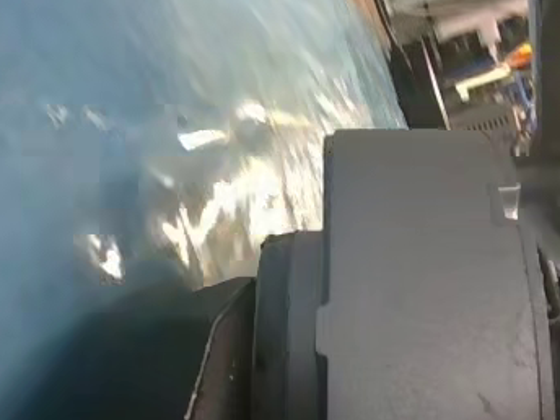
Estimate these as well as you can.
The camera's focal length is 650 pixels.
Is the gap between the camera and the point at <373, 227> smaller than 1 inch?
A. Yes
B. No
B

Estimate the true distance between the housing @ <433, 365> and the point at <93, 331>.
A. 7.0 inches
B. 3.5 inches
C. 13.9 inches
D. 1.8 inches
D

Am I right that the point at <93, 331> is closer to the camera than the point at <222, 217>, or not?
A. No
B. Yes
B

